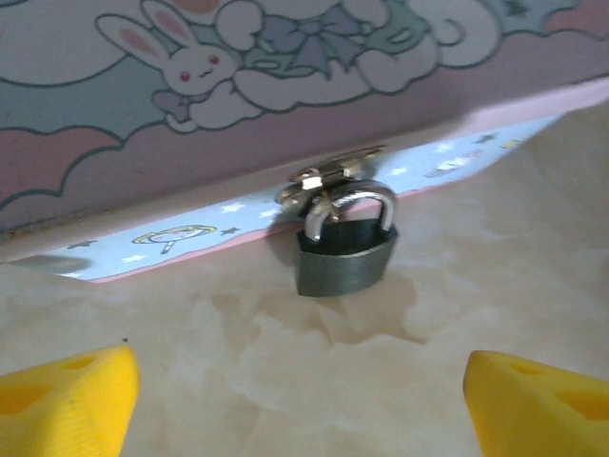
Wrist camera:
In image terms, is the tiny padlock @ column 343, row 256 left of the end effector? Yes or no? no
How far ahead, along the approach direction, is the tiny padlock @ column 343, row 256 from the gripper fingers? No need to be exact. The tiny padlock @ column 343, row 256: 3 centimetres.
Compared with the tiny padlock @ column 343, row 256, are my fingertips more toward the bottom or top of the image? The fingertips are nearer the bottom of the image than the tiny padlock @ column 343, row 256.
